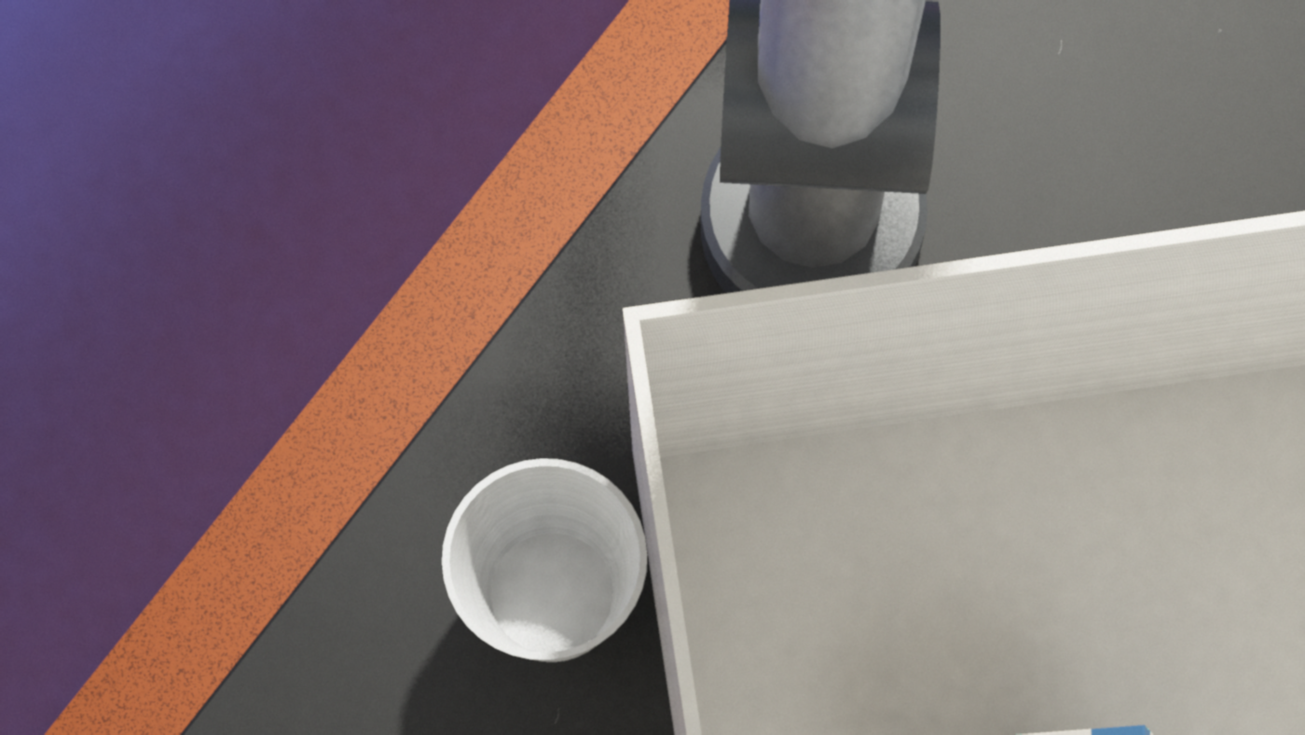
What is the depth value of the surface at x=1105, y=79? 1.41 m
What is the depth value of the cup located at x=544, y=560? 1.35 m
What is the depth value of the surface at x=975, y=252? 1.39 m
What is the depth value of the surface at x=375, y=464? 2.07 m
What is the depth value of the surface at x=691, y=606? 1.34 m
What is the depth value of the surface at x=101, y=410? 1.72 m
